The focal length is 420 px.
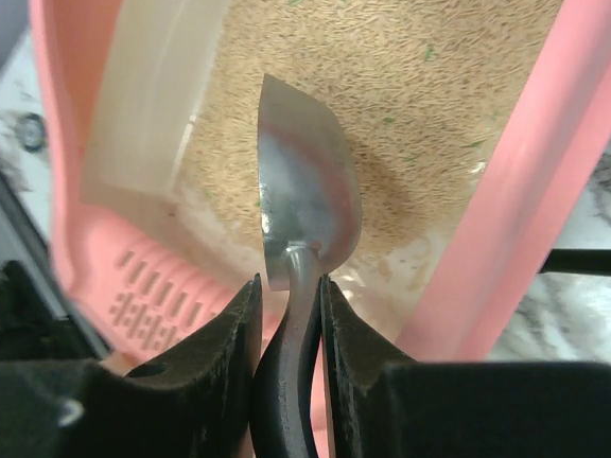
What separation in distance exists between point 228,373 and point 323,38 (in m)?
0.254

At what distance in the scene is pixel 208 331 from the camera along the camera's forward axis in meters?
0.099

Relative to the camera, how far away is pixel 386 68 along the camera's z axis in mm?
267

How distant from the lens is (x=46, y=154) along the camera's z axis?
41.8 cm

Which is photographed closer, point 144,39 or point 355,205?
point 355,205

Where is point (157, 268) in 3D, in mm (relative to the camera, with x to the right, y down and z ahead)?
(-93, 25, 261)

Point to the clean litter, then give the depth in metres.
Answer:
(391,86), 0.266 metres

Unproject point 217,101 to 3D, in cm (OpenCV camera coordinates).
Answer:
(-6.9, -10.0, 32.8)

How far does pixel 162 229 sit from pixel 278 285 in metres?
0.223

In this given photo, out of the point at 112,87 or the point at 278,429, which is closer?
the point at 278,429

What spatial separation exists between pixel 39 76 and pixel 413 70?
0.699 ft

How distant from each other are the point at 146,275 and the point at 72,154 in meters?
0.084

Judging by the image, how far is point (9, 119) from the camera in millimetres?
437

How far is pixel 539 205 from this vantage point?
0.162 meters

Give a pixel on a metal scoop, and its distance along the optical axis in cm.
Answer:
(307, 192), 15.5 cm

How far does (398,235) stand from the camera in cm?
27.6

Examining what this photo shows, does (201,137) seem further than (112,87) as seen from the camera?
Yes

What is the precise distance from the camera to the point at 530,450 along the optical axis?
2.9 centimetres

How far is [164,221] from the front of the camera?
35.2cm

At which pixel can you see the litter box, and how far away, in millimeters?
[540, 160], 130 millimeters
